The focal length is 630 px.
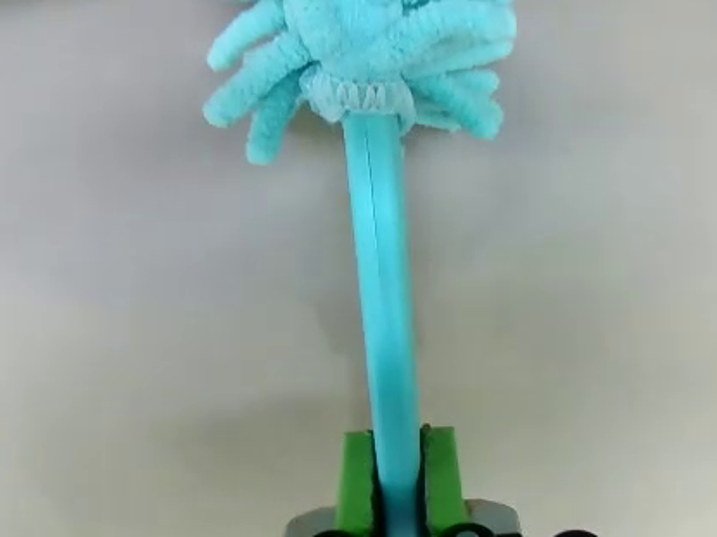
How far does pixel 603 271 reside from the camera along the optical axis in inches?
7.26

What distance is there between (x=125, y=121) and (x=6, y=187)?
49mm

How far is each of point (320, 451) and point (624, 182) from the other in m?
0.13

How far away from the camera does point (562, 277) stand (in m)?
0.18

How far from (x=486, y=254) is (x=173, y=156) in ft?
0.32

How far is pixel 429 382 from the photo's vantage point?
19.2cm

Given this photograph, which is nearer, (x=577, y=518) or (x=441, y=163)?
(x=441, y=163)

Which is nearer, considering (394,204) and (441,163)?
(394,204)

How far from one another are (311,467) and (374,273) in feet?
0.32

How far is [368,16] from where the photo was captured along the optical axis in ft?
0.41

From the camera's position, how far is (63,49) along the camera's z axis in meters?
0.18

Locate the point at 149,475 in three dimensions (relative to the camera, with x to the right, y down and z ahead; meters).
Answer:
(-0.073, 0.072, 0.202)

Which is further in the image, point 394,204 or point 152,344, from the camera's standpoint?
point 152,344

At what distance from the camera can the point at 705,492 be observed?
19.8 cm

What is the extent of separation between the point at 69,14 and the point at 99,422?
0.448 ft

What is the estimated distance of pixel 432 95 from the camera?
141 mm

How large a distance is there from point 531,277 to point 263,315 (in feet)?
0.27

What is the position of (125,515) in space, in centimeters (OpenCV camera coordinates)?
(-8.5, 9.0, 20.6)

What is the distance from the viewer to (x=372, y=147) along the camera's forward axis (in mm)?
127

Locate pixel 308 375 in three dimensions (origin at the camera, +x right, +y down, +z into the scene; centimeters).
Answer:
(-1.6, 3.3, 19.3)

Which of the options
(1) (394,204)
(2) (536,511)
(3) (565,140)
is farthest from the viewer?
(2) (536,511)

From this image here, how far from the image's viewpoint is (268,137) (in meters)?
0.14

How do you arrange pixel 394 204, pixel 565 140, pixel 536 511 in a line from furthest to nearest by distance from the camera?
pixel 536 511, pixel 565 140, pixel 394 204
